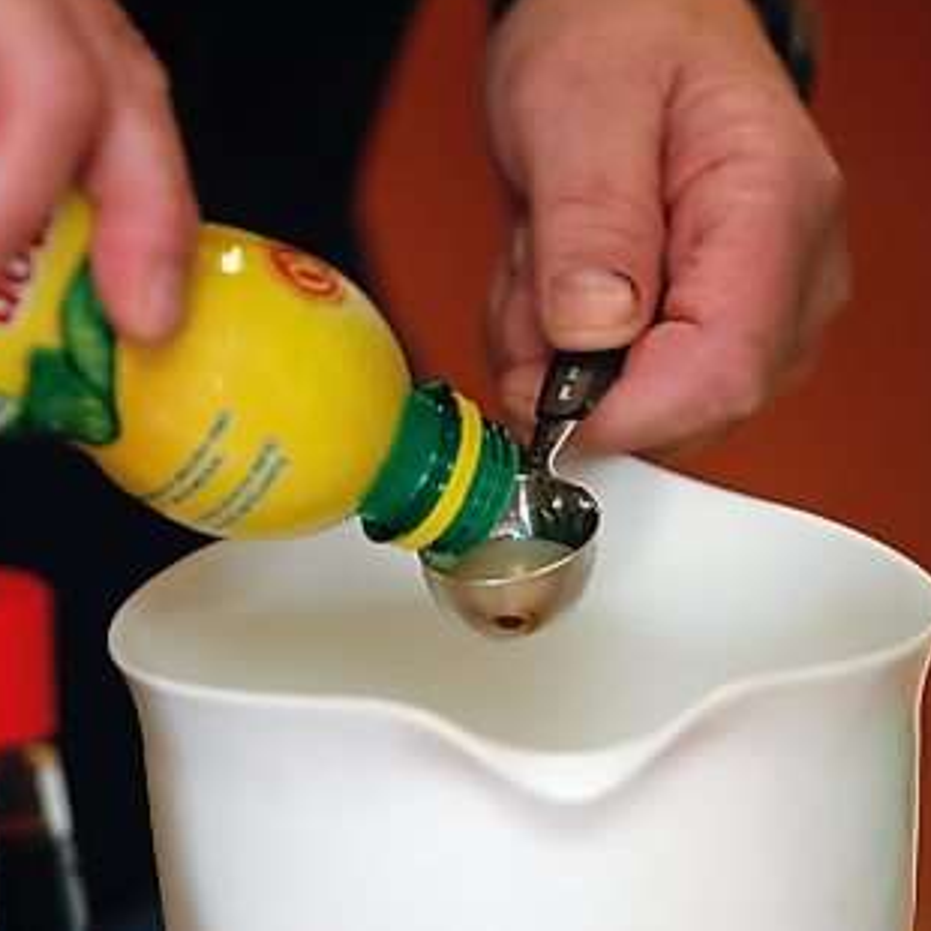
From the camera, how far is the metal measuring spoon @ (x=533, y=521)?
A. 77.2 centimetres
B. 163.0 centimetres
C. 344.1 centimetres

A. 77.2 centimetres

